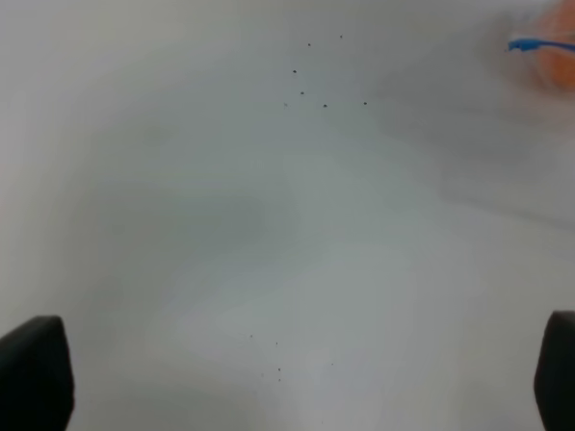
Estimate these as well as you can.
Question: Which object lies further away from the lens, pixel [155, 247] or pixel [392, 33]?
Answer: Pixel [392, 33]

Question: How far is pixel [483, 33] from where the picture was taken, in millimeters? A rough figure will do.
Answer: 528 millimeters

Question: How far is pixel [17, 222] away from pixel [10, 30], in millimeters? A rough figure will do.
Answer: 206 millimeters

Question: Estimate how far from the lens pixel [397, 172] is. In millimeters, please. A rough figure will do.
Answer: 447 millimeters

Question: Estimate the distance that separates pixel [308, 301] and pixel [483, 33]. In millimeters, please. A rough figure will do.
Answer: 306 millimeters

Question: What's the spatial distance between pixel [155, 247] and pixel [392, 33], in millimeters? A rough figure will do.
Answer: 289 millimeters

